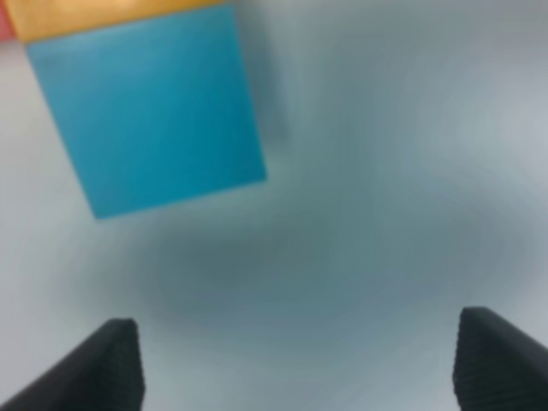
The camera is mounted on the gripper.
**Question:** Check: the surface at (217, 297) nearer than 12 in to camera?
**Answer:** Yes

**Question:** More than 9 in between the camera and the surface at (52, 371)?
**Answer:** No

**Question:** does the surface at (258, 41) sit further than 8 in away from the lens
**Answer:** No

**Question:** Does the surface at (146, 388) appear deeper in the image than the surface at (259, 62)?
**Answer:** Yes

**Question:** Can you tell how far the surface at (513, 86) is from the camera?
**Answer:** 6.5 in

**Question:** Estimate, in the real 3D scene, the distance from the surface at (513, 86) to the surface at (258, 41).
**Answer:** 3.2 in

